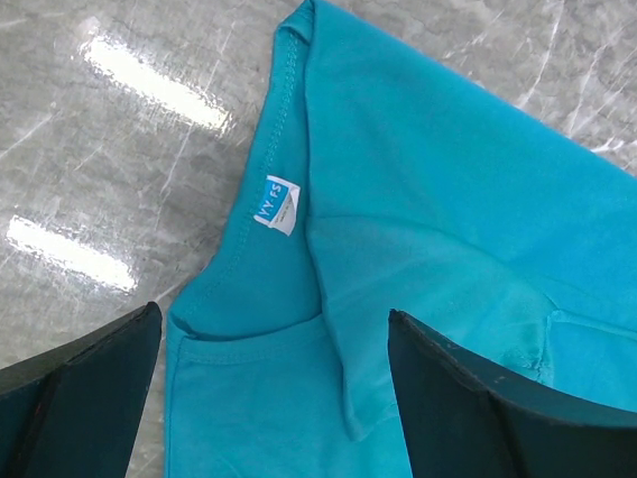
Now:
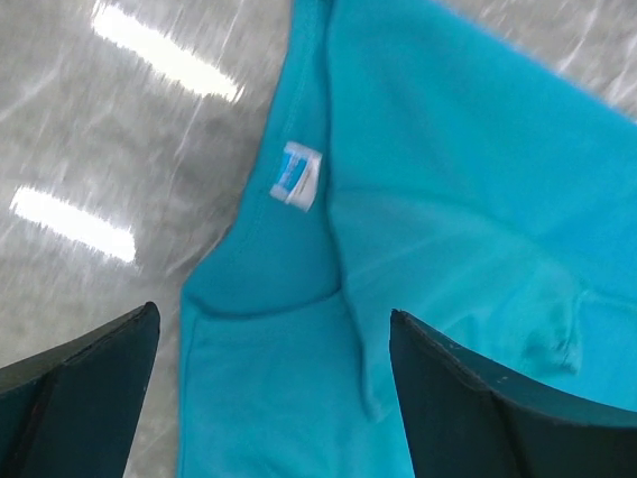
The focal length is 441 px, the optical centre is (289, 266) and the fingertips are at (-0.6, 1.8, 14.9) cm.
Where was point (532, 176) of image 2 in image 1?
[500, 204]
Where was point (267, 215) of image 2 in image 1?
[250, 241]
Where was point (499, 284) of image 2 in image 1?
[473, 306]
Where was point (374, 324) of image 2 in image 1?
[354, 346]
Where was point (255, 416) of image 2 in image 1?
[240, 437]
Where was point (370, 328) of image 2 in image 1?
[350, 349]
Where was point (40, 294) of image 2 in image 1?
[33, 324]
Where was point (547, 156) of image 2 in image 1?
[514, 184]
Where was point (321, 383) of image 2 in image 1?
[303, 403]
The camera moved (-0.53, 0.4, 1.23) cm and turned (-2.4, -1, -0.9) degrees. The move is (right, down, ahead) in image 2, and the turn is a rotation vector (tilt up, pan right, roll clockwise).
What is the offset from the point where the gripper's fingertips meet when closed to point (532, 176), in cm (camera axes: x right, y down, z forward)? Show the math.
Same point in image 1: (500, 204)
Lens distortion: small
Without the rotation = (500, 204) rotated by (2.4, 1, 0.9) degrees = (512, 188)
Disparity in x = 512 - 532 = -20 px
Pixels from centre = 512 - 289 = 223 px
Depth = (focal length * move right - pixels from centre * move ahead) / disparity = (441 * (-0.53) - 223 * 1.23) / (-20) = (-233.73 - 274.29) / (-20) = -508.02 / (-20) = 25.4 cm
Right of the camera = (x - centre x) * depth / focal length = (532 - 289) * 25.4 / 441 = 14.0 cm
Down from the camera = (y - centre y) * depth / focal length = (176 - 266) * 25.4 / 441 = -5.2 cm
Offset = (right, down, depth) - fingertips = (14.0, -5.2, 25.4) - (-0.6, 1.8, 14.9) = (14.6, -7.0, 10.5) cm
Between the fingers? no
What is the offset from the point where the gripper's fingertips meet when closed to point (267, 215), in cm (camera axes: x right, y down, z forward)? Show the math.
Same point in image 1: (250, 241)
Lens distortion: small, but there's too little parallax to triangulate reliably
Estimated depth: about 22.6 cm
Right of the camera = (x - centre x) * depth / focal length = (267 - 289) * 22.6 / 441 = -1.1 cm
Down from the camera = (y - centre y) * depth / focal length = (215 - 266) * 22.6 / 441 = -2.6 cm
Offset = (right, down, depth) - fingertips = (-1.1, -2.6, 22.6) - (-0.6, 1.8, 14.9) = (-0.5, -4.4, 7.7) cm
Between the fingers? no
